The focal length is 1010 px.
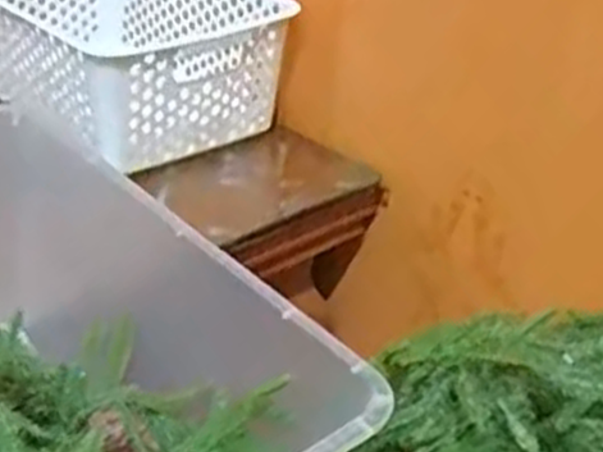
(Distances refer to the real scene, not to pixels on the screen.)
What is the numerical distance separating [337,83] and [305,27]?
0.06 meters

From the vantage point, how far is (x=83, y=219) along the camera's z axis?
660 millimetres

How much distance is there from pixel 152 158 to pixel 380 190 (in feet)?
0.65

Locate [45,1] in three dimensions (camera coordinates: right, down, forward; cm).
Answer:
(-27.3, -23.7, 107.0)

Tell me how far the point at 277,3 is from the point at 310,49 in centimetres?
5.0

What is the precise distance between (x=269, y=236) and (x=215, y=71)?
0.495ft

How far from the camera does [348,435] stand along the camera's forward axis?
0.42 m

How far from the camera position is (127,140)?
0.84m

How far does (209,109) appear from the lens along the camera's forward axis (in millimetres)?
865

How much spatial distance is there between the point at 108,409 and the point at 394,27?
0.45 metres

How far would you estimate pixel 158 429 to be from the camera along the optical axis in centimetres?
52.8

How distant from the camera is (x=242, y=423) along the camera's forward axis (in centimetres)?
49.7

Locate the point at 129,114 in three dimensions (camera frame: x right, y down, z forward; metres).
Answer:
(-0.141, -0.090, 0.822)

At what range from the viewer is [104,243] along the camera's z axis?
0.68 meters

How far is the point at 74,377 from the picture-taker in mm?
537

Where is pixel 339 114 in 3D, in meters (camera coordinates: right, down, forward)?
(0.032, -0.097, 0.909)

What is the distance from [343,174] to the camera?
866mm
